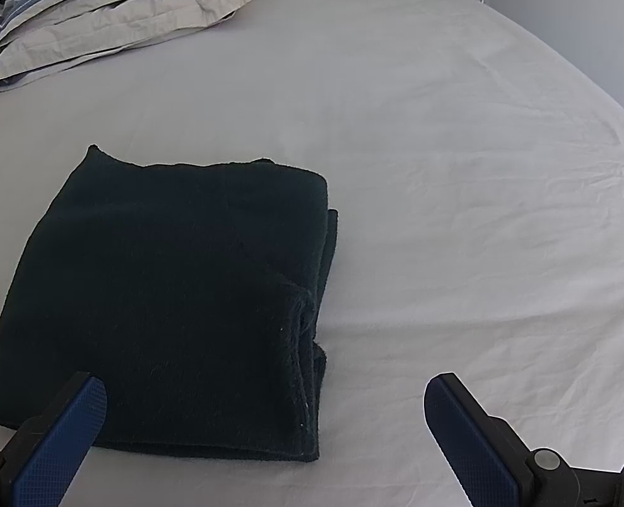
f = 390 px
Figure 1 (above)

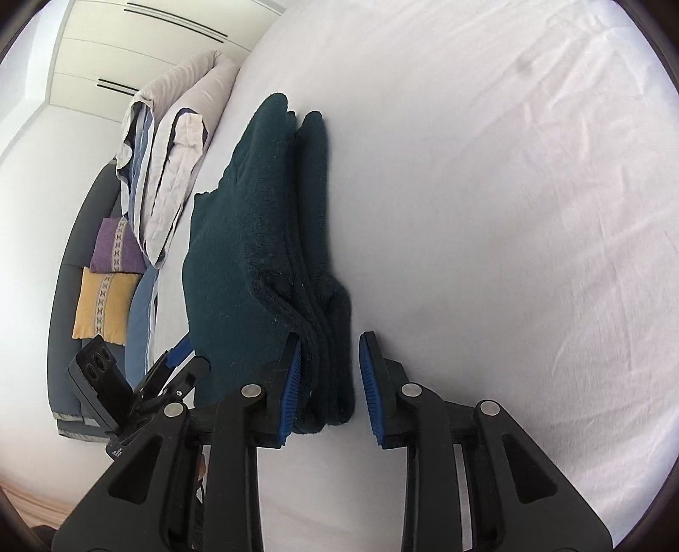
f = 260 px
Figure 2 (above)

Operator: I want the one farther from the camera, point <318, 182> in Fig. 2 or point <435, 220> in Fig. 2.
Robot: point <318, 182> in Fig. 2
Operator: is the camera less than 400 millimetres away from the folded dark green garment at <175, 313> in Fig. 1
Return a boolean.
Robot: true
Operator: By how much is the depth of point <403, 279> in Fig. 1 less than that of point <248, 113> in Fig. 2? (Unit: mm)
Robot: 124 millimetres
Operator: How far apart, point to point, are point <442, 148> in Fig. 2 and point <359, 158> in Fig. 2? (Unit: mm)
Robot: 65 millimetres
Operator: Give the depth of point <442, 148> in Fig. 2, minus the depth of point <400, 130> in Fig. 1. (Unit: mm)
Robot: -334 millimetres
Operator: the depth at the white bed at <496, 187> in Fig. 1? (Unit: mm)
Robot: 395 millimetres
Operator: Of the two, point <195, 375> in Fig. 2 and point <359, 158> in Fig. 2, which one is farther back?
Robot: point <195, 375> in Fig. 2
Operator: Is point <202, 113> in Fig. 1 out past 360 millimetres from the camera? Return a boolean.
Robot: true
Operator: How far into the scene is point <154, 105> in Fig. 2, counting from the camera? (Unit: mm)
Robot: 547 millimetres
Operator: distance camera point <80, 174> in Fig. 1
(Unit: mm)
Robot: 346 millimetres
